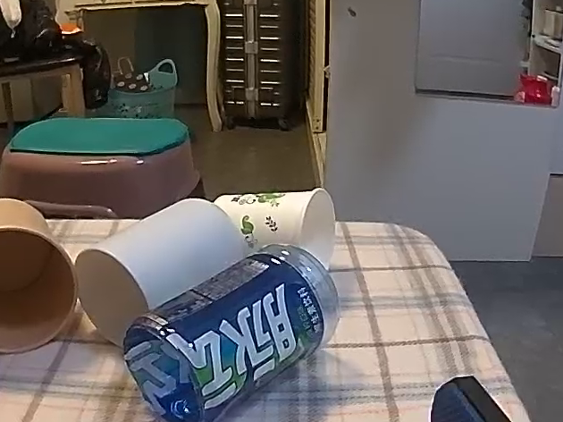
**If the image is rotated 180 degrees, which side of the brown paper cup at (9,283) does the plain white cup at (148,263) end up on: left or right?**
left

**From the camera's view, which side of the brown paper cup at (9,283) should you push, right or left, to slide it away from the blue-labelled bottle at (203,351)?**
right

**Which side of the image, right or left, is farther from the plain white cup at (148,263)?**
right

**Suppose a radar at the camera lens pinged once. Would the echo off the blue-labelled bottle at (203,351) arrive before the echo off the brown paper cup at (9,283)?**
yes

